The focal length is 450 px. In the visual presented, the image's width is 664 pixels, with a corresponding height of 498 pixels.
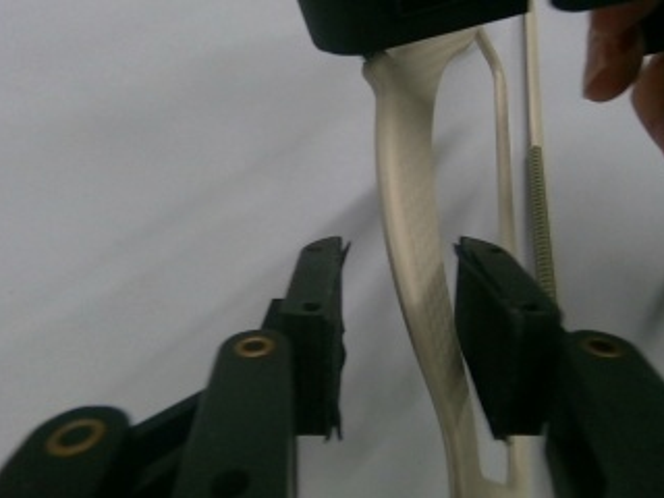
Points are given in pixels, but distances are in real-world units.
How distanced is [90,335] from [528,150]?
7.65 inches

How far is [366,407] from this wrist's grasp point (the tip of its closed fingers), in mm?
51

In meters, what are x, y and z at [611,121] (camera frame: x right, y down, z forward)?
(0.151, -0.069, 0.234)

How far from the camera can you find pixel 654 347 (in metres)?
0.172

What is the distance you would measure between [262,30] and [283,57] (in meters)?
0.019

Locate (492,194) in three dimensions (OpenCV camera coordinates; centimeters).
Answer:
(7.0, -2.4, 19.2)

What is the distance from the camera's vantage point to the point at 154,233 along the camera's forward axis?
6.06 inches

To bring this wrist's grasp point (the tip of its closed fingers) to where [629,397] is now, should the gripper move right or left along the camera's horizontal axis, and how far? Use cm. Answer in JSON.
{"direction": "right", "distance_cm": 2.5}

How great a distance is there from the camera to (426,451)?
0.453ft

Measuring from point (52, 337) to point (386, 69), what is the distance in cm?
12.0

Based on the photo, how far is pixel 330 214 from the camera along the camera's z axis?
171 millimetres

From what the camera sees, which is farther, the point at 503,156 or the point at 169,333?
the point at 503,156

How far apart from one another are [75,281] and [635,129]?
0.894 ft

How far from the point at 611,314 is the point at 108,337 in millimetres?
183

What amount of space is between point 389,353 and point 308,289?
0.248ft

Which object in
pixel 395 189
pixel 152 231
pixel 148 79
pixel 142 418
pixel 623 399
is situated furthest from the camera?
pixel 148 79

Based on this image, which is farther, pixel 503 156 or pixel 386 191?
pixel 503 156

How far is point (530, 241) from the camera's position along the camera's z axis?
186 mm

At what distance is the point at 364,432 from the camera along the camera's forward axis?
0.137 metres

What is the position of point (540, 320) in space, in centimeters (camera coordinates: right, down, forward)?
(3.3, 1.1, 7.0)

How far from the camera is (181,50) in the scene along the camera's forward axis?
0.196 meters

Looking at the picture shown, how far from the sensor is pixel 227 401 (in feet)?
0.203

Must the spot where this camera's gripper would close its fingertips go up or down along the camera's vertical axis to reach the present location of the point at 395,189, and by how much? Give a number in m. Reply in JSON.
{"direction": "up", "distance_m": 0.018}

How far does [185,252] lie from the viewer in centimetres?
15.4

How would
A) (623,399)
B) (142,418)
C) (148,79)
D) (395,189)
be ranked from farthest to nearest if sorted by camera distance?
1. (148,79)
2. (142,418)
3. (395,189)
4. (623,399)

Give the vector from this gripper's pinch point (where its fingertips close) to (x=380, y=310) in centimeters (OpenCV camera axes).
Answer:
(0.2, 1.4, 4.5)

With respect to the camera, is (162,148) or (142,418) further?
(162,148)
